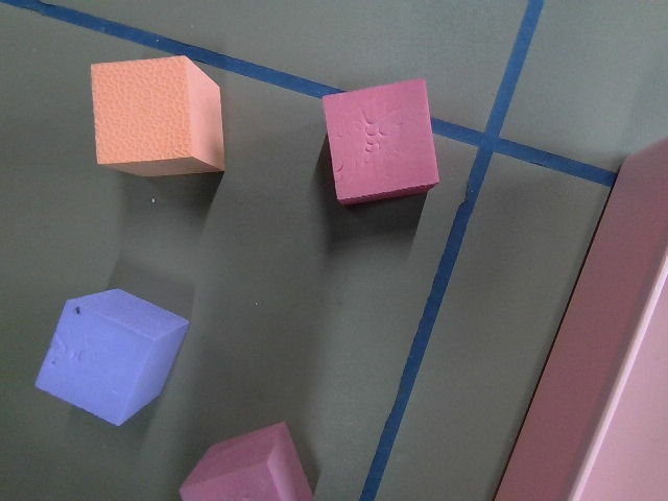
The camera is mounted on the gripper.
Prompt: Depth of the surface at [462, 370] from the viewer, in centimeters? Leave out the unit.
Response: 33.6

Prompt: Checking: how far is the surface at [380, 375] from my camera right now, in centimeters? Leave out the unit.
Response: 34.1

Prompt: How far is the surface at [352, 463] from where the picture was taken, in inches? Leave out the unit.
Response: 13.6

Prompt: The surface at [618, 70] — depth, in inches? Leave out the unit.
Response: 12.6

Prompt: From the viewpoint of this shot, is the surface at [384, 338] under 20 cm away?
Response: no

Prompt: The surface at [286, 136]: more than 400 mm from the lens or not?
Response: no

